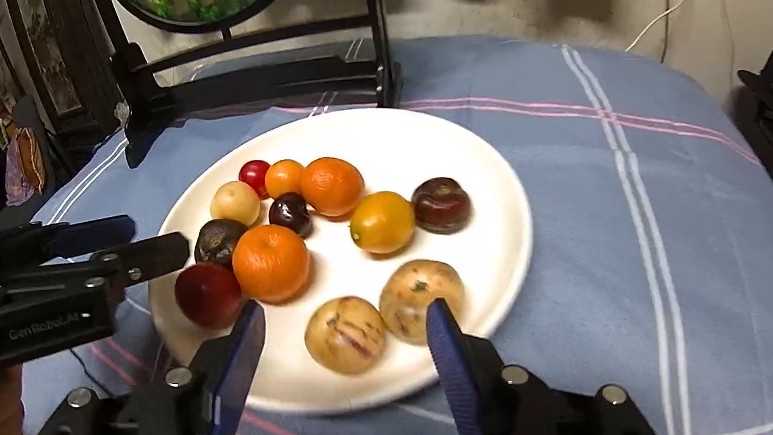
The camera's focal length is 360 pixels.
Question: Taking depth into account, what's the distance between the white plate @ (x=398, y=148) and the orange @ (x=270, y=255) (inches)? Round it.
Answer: 6 in

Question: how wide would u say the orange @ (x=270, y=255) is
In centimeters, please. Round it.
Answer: Probably around 5 cm.

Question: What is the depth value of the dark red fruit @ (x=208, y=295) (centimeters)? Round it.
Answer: Around 19 cm.

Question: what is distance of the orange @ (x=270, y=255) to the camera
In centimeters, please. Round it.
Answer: I'd estimate 20 cm.

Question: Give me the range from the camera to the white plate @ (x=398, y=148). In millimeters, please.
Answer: Estimated at 284 mm.

